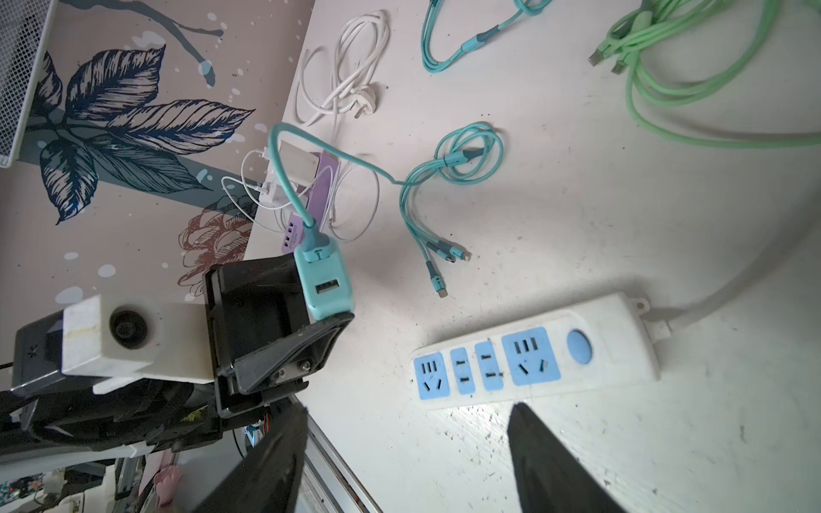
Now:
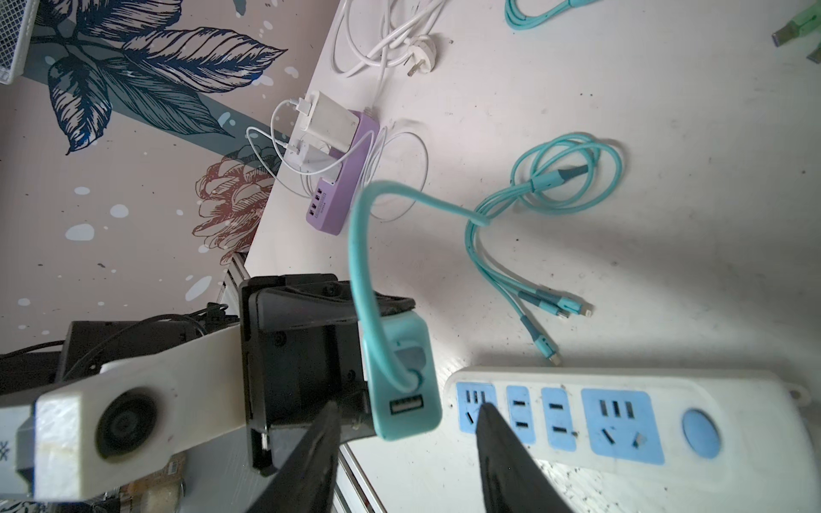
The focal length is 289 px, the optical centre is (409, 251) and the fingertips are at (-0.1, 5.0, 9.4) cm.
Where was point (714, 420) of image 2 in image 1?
[586, 334]
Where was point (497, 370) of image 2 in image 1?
[443, 341]
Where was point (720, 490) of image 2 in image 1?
[596, 386]
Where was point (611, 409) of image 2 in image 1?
[522, 347]
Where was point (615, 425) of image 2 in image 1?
[527, 358]
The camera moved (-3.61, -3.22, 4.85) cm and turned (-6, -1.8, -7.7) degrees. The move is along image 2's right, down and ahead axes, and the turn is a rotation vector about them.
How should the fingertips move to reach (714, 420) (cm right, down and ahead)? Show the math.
In image 1: (586, 334)
Lens distortion: small
With the camera's turn undone = (586, 334) rotated by (6, 1.8, 7.7) degrees = (583, 327)
Disparity in x = 583 − 714 = -131 px
Pixels from centre = 583 − 409 = 174 px
Depth = (focal length × move right − pixels from centre × move ahead) / disparity = (289 × (-3.61) − 174 × 4.85) / (-131) = (-1043.29 − 843.9) / (-131) = -1887.19 / (-131) = 14.4 cm
Right of the camera ≈ 15.3 cm
Down from the camera ≈ 7.9 cm
Offset = (right, down, depth) − fingertips = (15.3, 7.9, 14.4) − (-0.1, 5.0, 9.4) = (15.4, 2.9, 5.0) cm
Between the fingers? no
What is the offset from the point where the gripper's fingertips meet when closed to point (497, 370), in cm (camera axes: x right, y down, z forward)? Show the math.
In image 1: (443, 341)
Lens distortion: small
With the camera's turn undone = (443, 341) rotated by (6, 1.8, 7.7) degrees = (441, 313)
Disparity in y = 313 − 370 = -57 px
Pixels from centre = 313 − 251 = 62 px
Depth = (focal length × move down − pixels from centre × move ahead) / disparity = (289 × (-3.22) − 62 × 4.85) / (-57) = (-930.58 − 300.7) / (-57) = -1231.28 / (-57) = 21.6 cm
Right of the camera ≈ 6.6 cm
Down from the camera ≈ 8.3 cm
Offset = (right, down, depth) − fingertips = (6.6, 8.3, 21.6) − (-0.1, 5.0, 9.4) = (6.7, 3.3, 12.2) cm
Between the fingers? no
